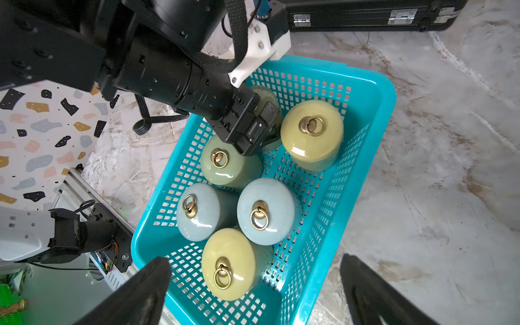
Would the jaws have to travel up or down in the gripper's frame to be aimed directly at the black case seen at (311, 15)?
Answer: up
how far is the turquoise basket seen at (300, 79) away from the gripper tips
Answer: about 9.5 inches
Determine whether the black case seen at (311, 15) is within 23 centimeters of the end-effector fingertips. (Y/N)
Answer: N
